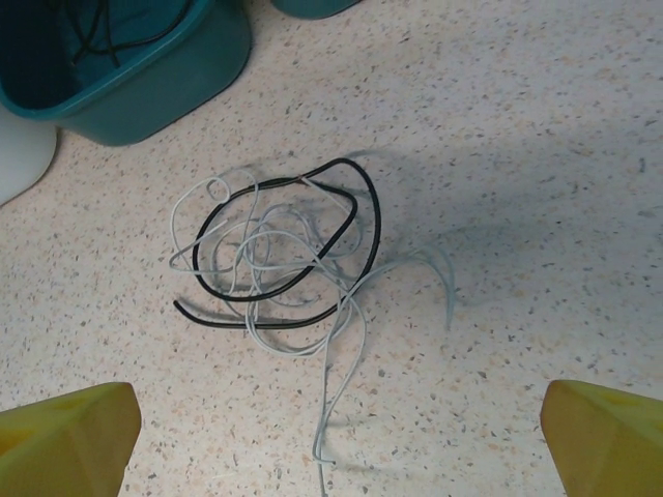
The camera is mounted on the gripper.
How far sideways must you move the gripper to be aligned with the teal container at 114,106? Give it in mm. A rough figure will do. left 135
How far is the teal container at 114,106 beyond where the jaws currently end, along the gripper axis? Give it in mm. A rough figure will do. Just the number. 189
